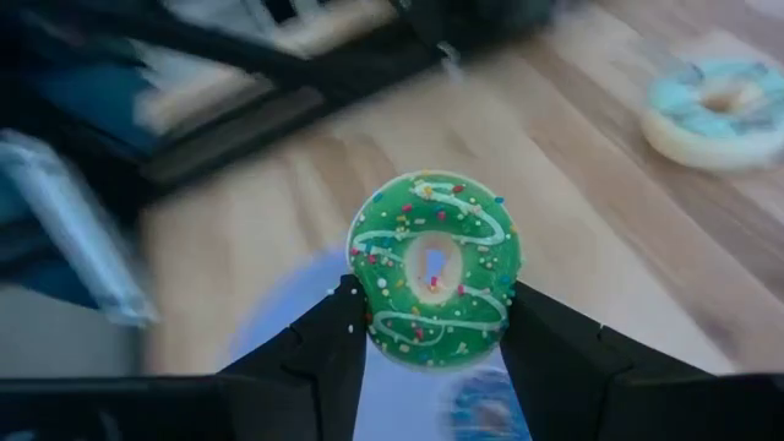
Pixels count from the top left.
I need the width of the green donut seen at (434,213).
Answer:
3.8 cm
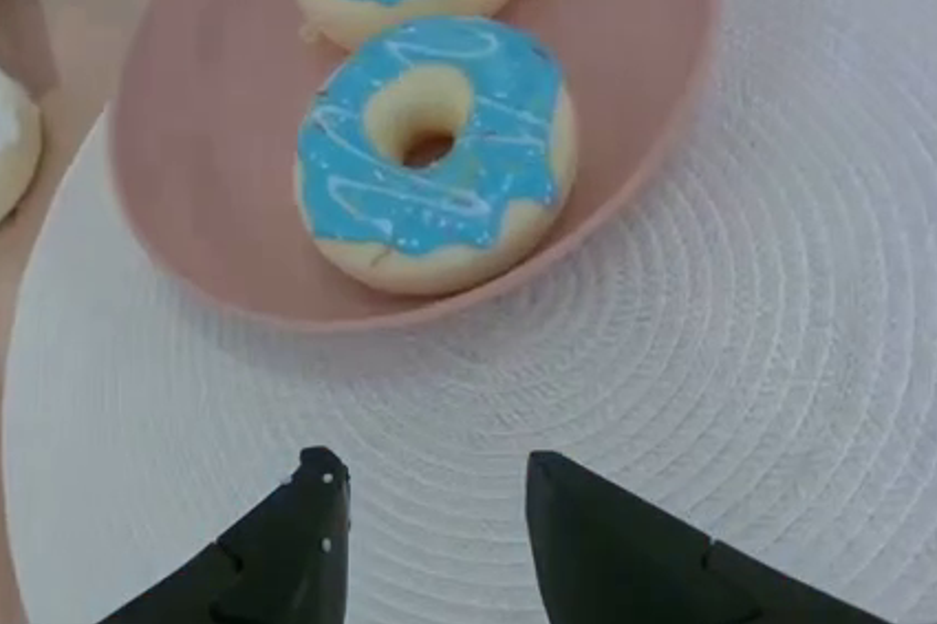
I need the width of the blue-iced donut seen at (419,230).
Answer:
7.6 cm
